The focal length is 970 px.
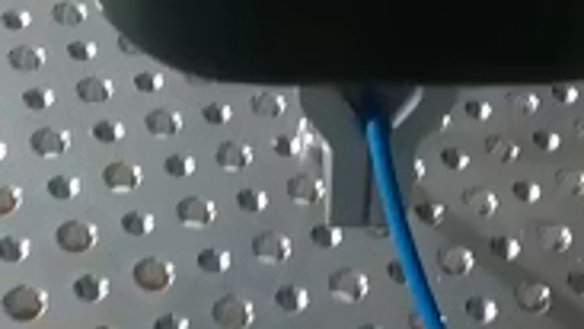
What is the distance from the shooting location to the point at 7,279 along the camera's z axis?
213 millimetres

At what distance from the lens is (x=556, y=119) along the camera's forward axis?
0.878 ft

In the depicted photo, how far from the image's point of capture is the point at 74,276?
0.708 feet

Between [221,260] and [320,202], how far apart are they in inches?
1.16

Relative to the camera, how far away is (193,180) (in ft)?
0.78

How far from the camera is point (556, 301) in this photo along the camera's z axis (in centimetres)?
23.2

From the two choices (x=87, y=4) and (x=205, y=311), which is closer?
(x=205, y=311)

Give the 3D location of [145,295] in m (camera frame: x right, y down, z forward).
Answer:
(-0.033, 0.029, 0.216)

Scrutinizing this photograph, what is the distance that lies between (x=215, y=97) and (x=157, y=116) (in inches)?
0.63

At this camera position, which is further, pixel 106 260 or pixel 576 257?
pixel 576 257

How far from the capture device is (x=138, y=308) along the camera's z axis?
0.701 ft

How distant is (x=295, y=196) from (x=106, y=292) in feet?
0.17

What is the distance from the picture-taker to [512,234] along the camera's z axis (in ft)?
0.79

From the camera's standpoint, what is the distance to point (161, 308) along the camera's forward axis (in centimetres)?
21.4

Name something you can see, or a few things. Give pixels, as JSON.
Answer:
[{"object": "thin blue cable", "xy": [429, 321]}]

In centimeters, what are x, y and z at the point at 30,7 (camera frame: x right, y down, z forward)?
(-7.1, -4.2, 26.2)

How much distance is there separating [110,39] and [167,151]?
0.04 m

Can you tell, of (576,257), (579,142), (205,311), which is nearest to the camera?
(205,311)
